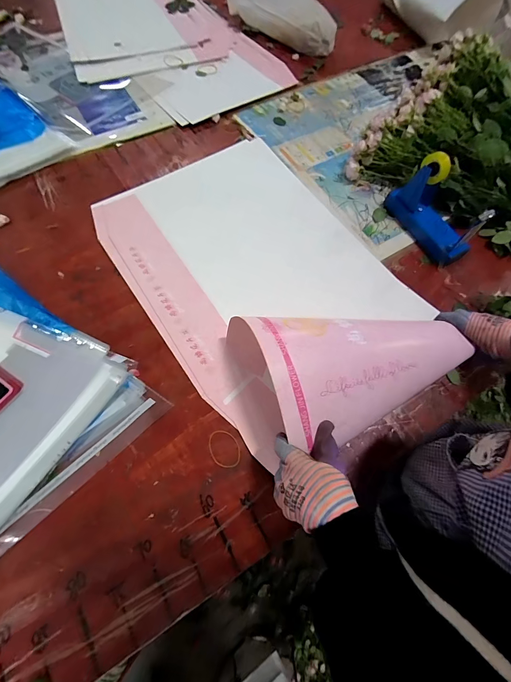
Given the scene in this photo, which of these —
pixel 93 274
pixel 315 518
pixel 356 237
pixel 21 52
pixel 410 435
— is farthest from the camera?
pixel 21 52

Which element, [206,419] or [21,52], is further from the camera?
[21,52]

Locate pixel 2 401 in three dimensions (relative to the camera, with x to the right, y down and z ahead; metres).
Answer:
(-0.391, 0.093, 0.459)

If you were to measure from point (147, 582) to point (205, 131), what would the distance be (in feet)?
3.18

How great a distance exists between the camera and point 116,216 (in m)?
0.64

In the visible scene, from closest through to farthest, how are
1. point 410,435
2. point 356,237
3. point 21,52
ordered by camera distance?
point 410,435 < point 356,237 < point 21,52

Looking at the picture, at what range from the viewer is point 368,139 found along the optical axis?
655mm

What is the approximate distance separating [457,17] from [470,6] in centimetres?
4.2

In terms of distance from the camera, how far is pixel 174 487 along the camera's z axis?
44.8 cm

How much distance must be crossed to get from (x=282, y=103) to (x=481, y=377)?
2.842 ft

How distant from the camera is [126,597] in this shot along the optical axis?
1.305 ft

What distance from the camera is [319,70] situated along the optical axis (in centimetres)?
92.2

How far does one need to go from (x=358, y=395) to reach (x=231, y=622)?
42.46 inches

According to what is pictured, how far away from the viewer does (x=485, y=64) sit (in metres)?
0.67

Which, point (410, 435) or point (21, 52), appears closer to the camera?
point (410, 435)

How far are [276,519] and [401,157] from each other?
2.559 feet

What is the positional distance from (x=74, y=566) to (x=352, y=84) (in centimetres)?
131.0

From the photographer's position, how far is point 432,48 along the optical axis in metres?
0.97

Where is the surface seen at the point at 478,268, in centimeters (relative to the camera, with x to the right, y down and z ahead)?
(47.8, -15.6, 63.8)

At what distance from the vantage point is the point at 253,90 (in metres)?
0.93

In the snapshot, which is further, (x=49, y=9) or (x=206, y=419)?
(x=49, y=9)

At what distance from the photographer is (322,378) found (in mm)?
413

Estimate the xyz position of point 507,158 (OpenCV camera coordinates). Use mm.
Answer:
(543, -393, 639)
